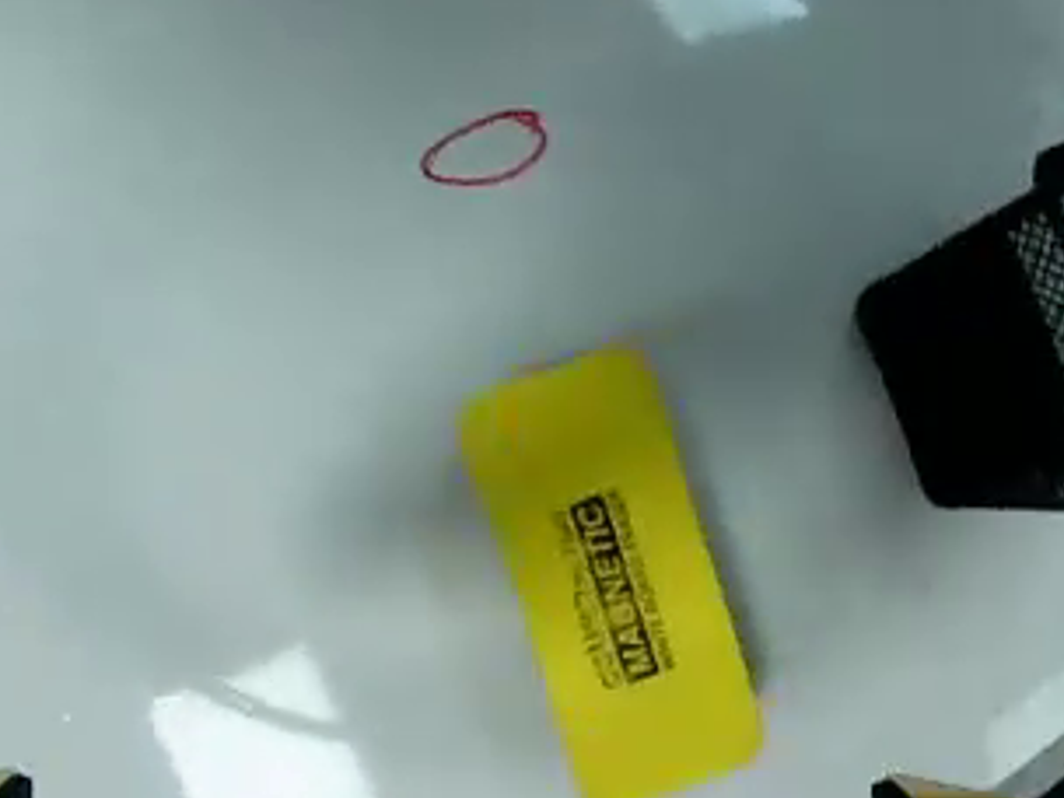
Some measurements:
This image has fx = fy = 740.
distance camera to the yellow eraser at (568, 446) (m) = 0.175
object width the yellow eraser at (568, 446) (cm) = 4.6
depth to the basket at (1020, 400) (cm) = 13.9
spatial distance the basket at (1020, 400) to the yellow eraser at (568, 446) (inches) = 4.5
